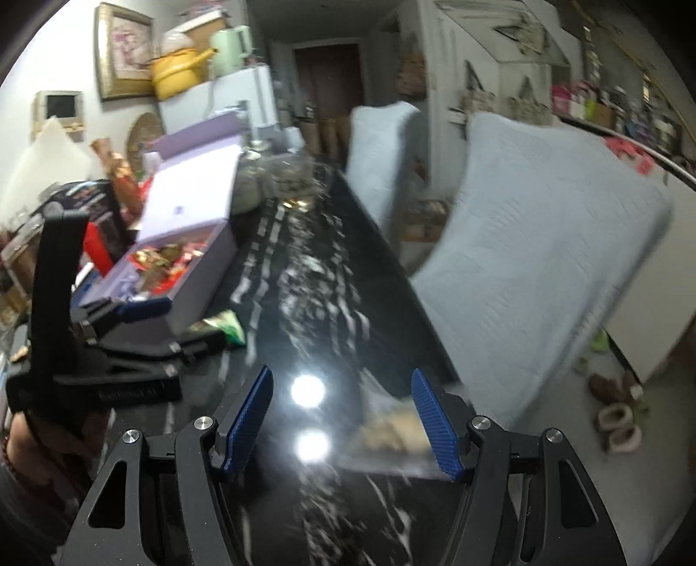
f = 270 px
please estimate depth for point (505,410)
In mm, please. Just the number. 354
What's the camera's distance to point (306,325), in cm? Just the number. 27.7
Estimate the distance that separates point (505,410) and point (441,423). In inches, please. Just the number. 15.2
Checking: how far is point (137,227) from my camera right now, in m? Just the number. 0.464
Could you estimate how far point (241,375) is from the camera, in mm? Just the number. 236
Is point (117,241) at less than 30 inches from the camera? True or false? true
